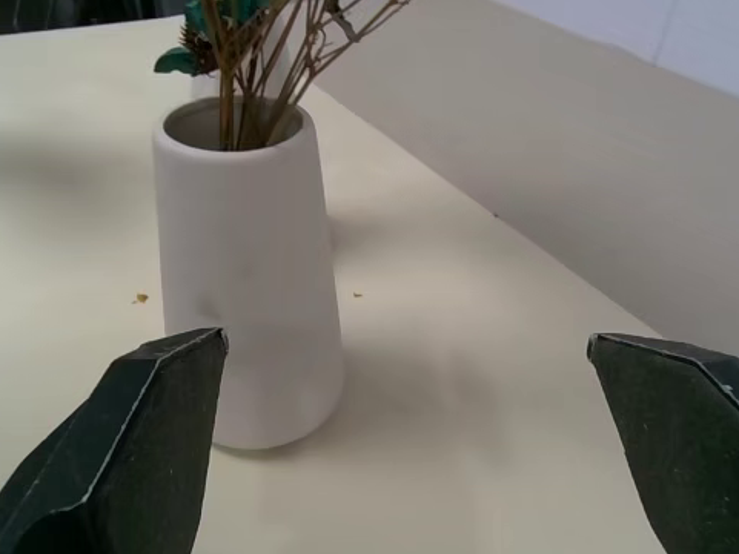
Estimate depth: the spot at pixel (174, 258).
219mm
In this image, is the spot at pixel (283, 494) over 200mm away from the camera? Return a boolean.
true
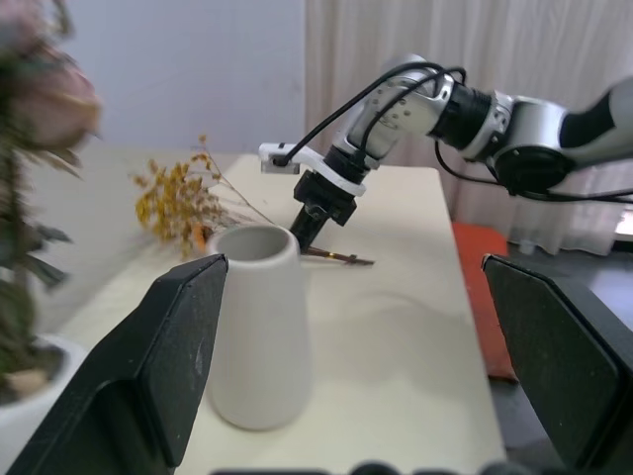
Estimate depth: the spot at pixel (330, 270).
455mm
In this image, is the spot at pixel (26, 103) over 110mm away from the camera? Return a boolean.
true
